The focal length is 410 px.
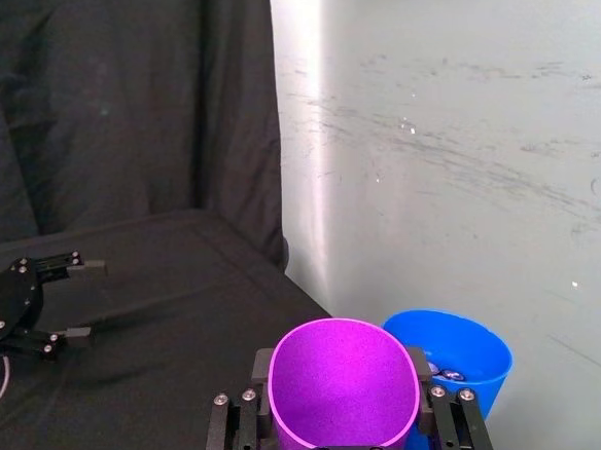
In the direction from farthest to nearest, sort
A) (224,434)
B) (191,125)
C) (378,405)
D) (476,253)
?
(191,125), (476,253), (378,405), (224,434)

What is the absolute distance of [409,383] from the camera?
0.145m

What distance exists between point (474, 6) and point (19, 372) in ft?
2.363

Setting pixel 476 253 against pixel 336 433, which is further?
pixel 476 253

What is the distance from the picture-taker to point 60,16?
0.666 metres

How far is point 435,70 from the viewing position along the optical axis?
638mm

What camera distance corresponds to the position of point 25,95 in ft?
2.210

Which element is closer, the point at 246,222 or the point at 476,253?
the point at 476,253

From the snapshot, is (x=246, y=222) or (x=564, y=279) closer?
(x=564, y=279)

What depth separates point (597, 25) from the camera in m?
0.432

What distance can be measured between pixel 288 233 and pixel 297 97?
0.428 meters

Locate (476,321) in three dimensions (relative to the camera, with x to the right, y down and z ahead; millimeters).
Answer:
(293, 160, 661)

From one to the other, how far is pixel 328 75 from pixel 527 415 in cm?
75.2

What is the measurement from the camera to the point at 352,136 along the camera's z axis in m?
0.870

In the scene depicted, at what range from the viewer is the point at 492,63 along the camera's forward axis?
550 mm

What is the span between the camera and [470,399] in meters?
0.134

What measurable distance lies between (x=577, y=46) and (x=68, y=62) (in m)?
0.749

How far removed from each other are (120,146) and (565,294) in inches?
30.32

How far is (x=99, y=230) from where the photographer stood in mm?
769

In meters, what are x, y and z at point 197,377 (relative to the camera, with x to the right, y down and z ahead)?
(-0.108, 0.160, 0.423)

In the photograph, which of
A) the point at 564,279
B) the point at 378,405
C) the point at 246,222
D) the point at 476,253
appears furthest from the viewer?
the point at 246,222

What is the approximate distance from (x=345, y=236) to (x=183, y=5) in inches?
23.01

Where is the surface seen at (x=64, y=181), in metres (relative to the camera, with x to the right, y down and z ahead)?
(-0.432, -0.080, 0.749)
